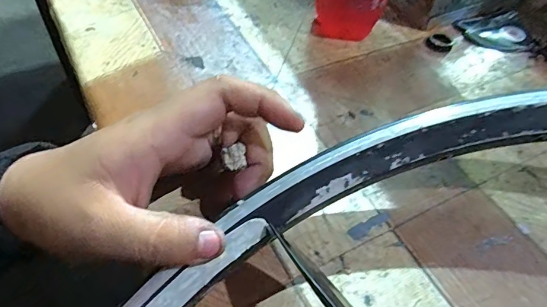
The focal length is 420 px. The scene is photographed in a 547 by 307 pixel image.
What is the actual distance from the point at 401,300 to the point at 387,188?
2.60 inches

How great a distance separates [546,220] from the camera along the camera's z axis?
23.5 cm

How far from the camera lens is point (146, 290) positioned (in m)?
0.176

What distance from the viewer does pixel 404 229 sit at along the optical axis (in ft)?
0.740

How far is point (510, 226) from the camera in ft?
0.757

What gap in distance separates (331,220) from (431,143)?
0.065m

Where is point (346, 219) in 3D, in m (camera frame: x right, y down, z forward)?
(0.039, 0.036, 0.226)

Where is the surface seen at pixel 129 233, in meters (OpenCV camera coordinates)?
(-0.056, 0.031, 0.163)

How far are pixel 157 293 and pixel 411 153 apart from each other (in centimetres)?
12.9

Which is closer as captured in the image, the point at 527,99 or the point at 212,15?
the point at 527,99

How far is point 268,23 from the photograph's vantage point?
13.62 inches

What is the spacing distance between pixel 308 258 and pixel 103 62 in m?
0.211

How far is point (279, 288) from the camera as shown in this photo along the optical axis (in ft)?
0.658

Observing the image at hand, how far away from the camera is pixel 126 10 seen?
0.346 meters

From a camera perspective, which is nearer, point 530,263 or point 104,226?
point 104,226

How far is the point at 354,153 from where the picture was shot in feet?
0.635

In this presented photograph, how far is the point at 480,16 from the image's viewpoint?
1.210 ft

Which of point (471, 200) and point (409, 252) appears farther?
point (471, 200)

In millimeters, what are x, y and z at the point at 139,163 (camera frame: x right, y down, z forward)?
(-57, 4, 177)

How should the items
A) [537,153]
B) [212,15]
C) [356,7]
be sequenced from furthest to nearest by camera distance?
[212,15]
[356,7]
[537,153]

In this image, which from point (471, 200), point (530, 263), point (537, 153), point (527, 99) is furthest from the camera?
point (537, 153)

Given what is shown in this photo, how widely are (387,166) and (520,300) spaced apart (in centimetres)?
9.3
